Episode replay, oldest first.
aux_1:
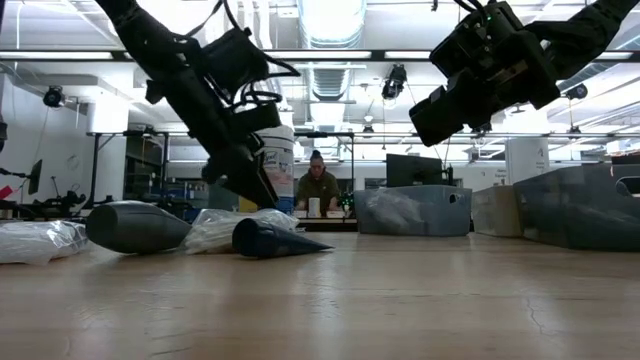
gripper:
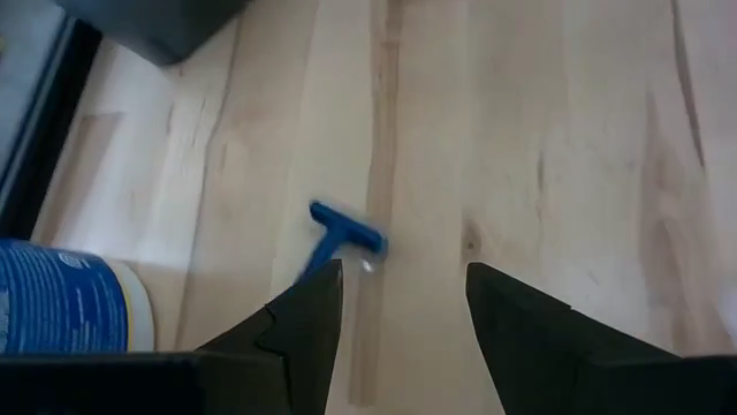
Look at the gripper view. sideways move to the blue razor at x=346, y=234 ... Left by 2.1 cm.
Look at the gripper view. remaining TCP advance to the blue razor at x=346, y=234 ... 5.5 cm.
